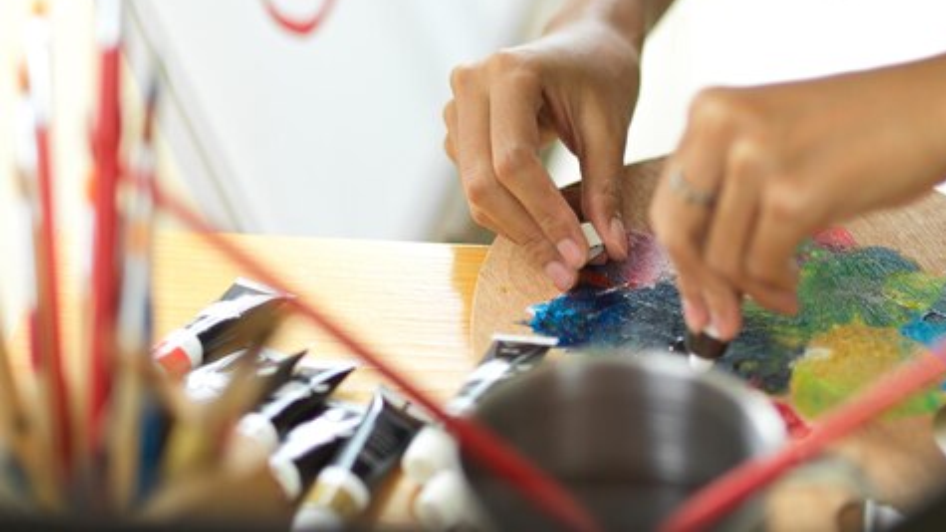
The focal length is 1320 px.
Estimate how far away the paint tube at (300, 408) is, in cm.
78.5
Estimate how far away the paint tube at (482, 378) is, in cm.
79.0
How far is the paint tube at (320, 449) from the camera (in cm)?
75.2
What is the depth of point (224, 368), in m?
0.812
